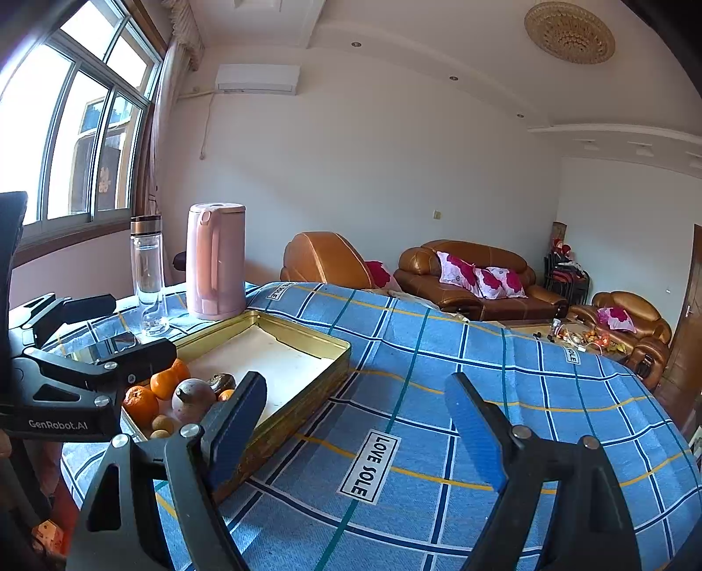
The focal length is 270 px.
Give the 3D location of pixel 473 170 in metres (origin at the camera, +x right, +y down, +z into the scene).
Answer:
(1.465, -1.623, 2.784)

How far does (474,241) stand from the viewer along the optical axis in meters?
3.064

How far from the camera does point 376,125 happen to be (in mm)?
2338

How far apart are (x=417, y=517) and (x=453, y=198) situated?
3199mm

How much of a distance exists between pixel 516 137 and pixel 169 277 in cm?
455.1

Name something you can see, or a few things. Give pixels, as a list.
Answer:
- tray (338, 352)

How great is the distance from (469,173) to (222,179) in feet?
9.010

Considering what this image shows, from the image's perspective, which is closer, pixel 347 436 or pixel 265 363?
pixel 347 436

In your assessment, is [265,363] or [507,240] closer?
[265,363]

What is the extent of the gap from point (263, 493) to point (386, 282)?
1.991 m

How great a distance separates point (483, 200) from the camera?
2934mm

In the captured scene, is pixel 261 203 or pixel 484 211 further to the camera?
pixel 484 211

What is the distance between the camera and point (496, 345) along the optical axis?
1.392 feet

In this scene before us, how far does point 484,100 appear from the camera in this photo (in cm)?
243.4

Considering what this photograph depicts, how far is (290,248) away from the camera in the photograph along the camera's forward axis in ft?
6.480

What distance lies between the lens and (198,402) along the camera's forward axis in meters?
0.224

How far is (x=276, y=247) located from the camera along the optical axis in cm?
251.1

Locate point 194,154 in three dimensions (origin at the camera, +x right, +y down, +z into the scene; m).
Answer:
(-1.514, -1.403, 1.945)
